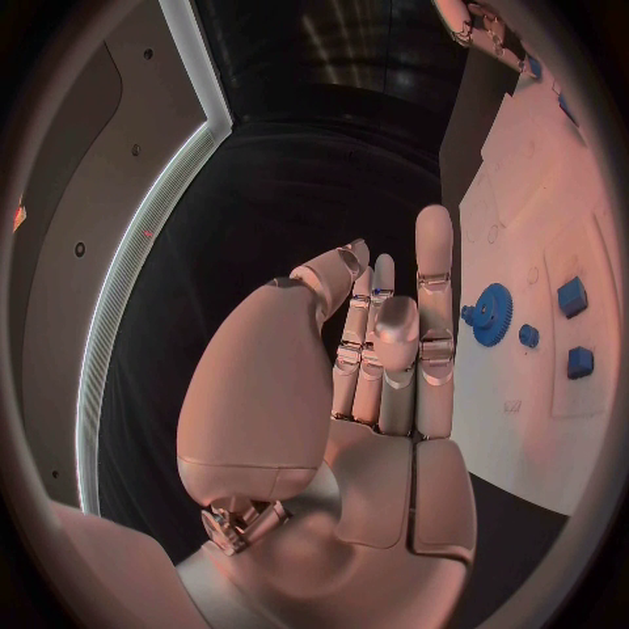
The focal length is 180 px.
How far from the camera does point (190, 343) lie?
2.352 ft

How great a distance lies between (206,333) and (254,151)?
1.071 metres

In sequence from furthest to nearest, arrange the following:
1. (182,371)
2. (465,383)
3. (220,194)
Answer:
(220,194), (182,371), (465,383)

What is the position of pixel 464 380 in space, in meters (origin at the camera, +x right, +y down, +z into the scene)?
(0.207, 0.073, 0.195)

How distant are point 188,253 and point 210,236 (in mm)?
183

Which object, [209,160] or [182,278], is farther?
[209,160]

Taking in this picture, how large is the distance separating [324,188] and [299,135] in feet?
1.784

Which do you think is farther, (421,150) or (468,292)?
(421,150)

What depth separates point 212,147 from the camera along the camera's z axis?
129.5cm

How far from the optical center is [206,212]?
966mm

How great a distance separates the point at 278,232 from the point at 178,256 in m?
0.722

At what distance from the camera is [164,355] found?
731 millimetres

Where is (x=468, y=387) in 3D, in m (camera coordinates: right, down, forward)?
(0.202, 0.076, 0.182)

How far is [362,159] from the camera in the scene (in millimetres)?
796

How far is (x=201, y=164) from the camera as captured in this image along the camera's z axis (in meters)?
1.273

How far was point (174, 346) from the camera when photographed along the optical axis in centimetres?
73.2

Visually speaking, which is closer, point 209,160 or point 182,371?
point 182,371

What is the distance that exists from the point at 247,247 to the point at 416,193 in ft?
2.686

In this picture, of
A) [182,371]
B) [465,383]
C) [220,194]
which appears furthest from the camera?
[220,194]

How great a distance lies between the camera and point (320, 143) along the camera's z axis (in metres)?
0.899

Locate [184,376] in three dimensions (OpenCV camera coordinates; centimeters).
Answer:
(-61.9, 22.6, 68.2)

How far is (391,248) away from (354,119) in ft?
2.891

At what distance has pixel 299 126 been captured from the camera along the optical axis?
1.014 metres
